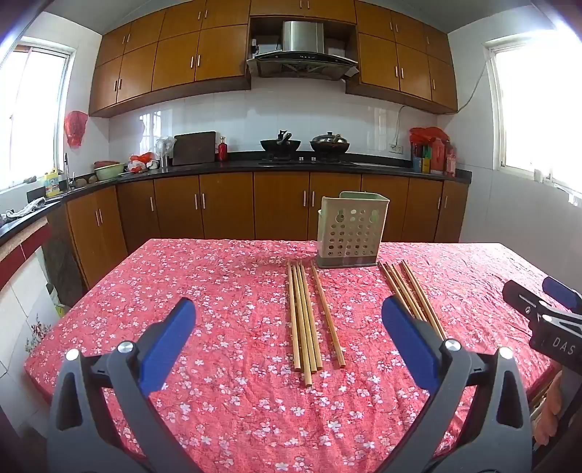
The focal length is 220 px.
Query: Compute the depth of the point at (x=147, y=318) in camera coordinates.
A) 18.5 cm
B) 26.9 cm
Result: B)
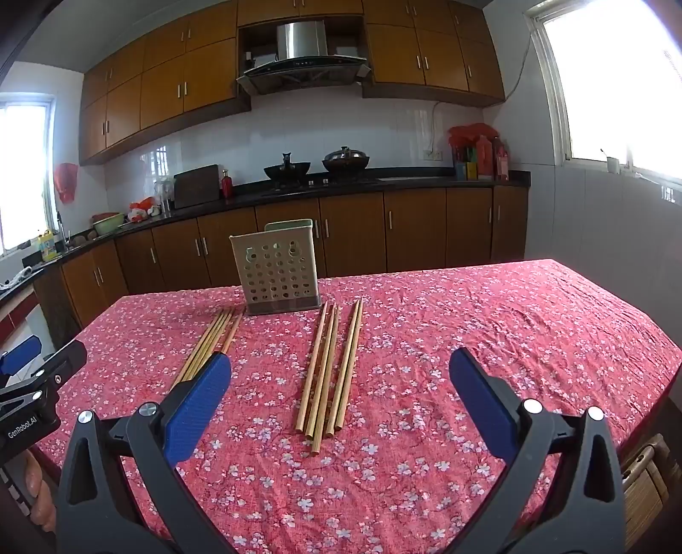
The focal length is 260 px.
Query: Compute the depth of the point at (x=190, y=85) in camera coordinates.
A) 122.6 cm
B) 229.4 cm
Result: A)
